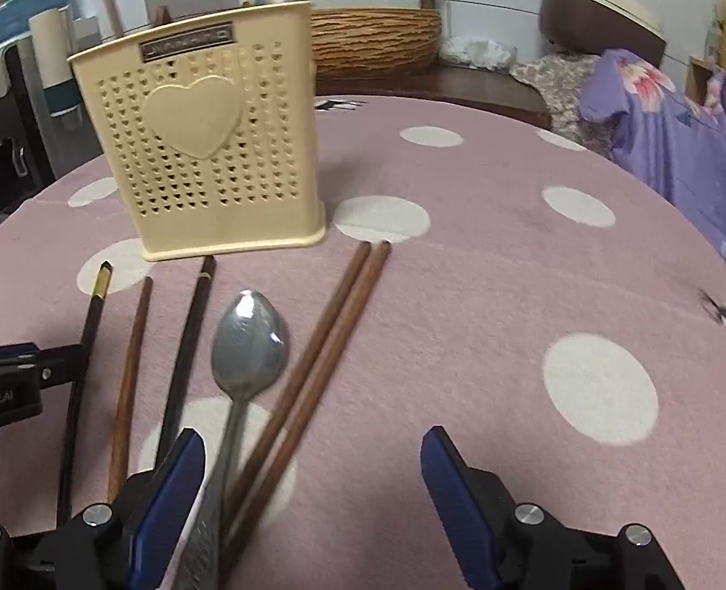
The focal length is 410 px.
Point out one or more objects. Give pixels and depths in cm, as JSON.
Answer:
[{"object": "gold-banded black chopstick", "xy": [84, 365], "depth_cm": 18.4}, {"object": "metal spoon", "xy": [250, 345], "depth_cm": 18.0}, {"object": "cream perforated utensil holder", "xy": [207, 160], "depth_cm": 21.9}]

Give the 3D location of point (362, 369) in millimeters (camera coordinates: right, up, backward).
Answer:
(0, -35, -189)

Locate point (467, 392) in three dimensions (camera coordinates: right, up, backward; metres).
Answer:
(0.049, -0.043, -0.179)

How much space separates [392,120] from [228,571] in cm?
50.2

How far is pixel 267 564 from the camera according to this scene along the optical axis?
0.12 metres

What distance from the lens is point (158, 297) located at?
230 millimetres

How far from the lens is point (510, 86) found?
722mm

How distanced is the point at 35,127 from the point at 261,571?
0.92 metres

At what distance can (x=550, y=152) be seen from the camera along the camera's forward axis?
424 millimetres

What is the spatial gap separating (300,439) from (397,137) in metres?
0.37

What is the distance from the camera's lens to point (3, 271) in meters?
0.27

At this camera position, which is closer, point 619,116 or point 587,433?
point 587,433

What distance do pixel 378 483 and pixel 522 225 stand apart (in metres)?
0.22

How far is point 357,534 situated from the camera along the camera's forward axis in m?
0.13

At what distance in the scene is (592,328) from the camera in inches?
8.25

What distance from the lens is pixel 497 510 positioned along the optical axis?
76 millimetres

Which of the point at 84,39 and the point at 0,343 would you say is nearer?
the point at 0,343

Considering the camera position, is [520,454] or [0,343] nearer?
[520,454]
